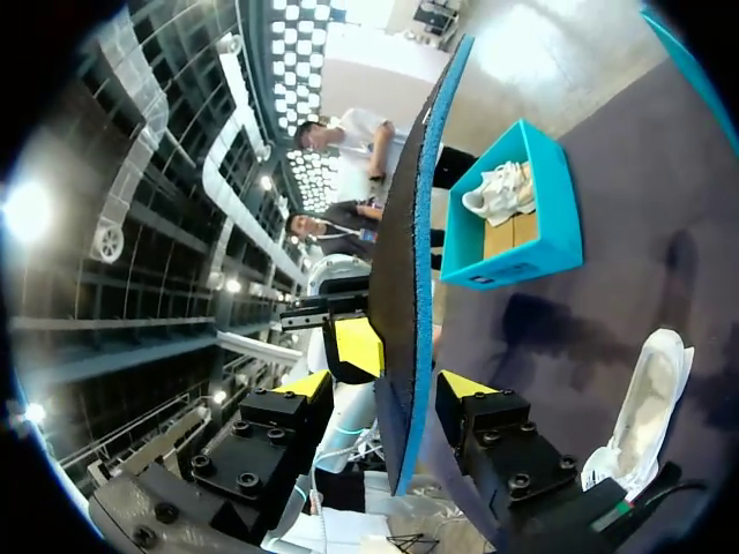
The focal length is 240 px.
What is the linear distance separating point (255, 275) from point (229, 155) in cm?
358.0

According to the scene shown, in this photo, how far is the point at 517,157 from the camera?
0.461 m

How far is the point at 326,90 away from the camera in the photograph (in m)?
4.351

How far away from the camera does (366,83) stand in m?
4.113

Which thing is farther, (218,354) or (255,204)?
(255,204)

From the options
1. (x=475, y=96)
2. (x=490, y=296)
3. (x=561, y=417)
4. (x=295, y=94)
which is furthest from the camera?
(x=295, y=94)

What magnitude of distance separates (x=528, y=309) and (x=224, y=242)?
21.000 feet

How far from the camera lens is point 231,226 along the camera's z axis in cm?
515.9

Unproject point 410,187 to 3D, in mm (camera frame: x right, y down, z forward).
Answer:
(8, -32, 77)

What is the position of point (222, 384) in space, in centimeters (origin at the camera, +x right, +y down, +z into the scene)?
(-452.9, 280.7, 519.8)

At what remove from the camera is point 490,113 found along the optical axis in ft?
7.270

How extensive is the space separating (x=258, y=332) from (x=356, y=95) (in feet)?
22.843

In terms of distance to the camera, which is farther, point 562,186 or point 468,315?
point 468,315

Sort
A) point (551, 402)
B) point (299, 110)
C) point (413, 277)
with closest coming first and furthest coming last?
point (413, 277)
point (551, 402)
point (299, 110)

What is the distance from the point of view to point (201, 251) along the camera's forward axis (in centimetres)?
437.6

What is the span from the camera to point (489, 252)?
0.670 meters

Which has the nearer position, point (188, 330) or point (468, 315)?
point (468, 315)

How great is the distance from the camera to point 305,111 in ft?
16.702

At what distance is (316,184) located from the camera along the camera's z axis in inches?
270.36

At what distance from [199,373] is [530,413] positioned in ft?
21.210

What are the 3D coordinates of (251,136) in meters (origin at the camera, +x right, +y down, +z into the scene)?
(-3.420, -3.738, 4.653)

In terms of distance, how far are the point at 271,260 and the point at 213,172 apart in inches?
142.74

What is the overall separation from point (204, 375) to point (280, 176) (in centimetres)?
614.3
